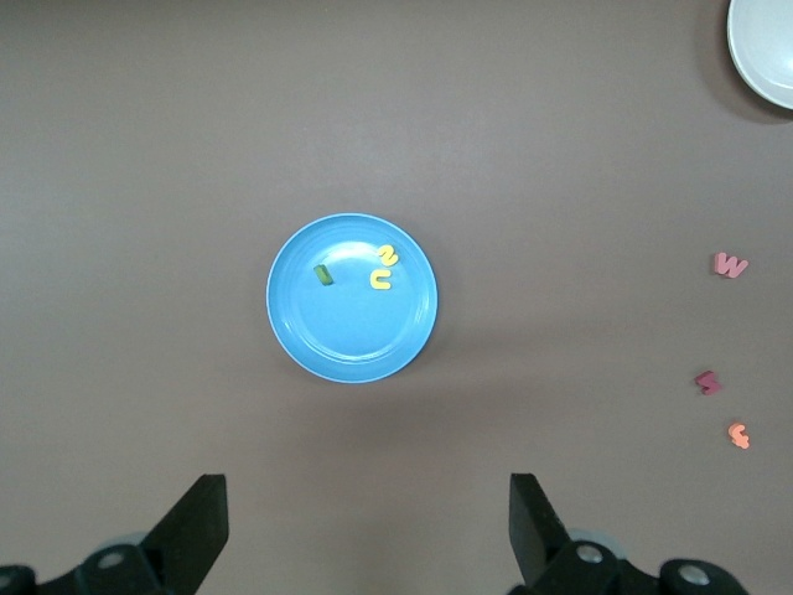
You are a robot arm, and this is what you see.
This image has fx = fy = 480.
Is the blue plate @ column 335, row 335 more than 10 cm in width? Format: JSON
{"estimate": true}
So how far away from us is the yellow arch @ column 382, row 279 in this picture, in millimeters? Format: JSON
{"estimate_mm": 563}
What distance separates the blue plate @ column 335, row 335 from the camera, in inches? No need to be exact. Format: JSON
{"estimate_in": 23}
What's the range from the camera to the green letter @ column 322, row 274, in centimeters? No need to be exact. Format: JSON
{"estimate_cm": 56}
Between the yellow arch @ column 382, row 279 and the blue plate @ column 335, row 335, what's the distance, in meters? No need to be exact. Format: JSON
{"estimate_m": 0.09}
